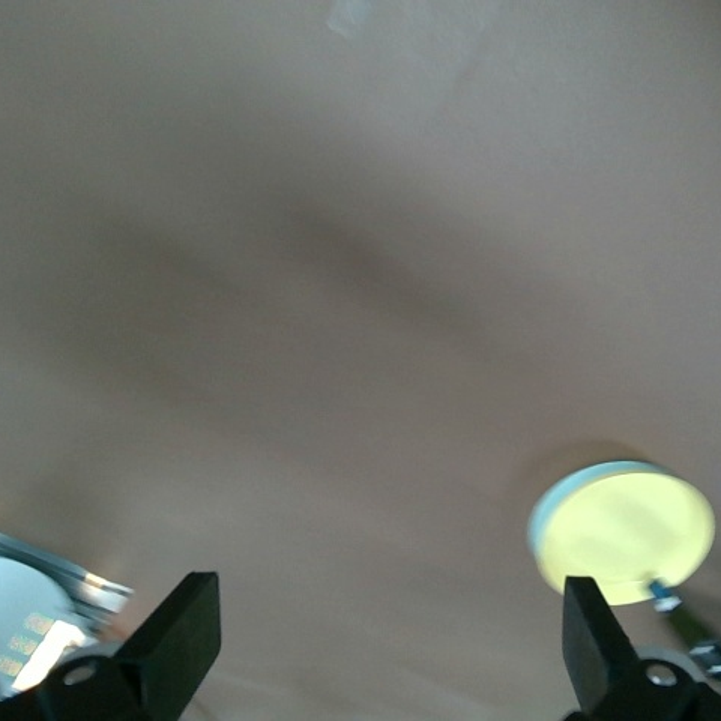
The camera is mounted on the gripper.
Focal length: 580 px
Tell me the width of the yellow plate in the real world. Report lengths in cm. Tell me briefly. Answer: The width of the yellow plate is 19.7 centimeters.
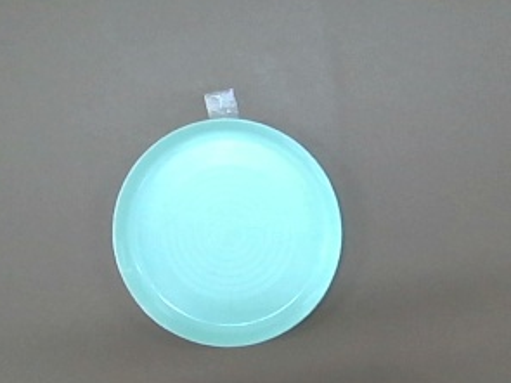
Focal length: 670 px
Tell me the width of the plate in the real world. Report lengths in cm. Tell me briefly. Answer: The width of the plate is 18.7 centimeters.
